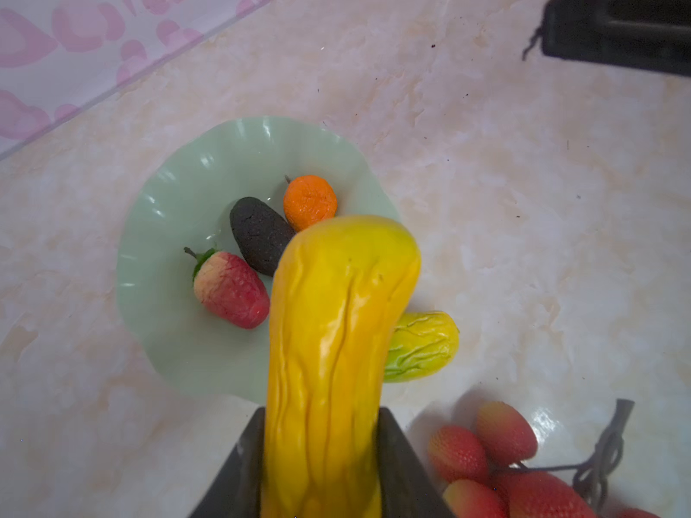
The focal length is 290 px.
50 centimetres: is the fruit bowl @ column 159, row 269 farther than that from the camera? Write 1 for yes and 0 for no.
0

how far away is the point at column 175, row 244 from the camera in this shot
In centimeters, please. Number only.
25

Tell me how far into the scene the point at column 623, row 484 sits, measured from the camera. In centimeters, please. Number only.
23

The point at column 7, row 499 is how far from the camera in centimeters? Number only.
22

